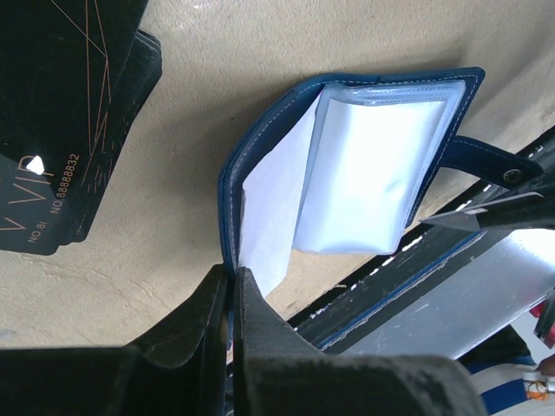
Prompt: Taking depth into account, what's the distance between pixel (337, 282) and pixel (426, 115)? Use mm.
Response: 160 millimetres.

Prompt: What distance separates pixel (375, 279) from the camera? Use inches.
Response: 12.3 inches.

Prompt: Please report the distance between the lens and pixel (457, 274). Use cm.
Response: 38.7 centimetres.

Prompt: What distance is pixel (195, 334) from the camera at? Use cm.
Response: 7.8 centimetres.

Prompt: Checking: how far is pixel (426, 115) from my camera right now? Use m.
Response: 0.170 metres.

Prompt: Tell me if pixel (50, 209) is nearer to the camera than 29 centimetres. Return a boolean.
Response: True

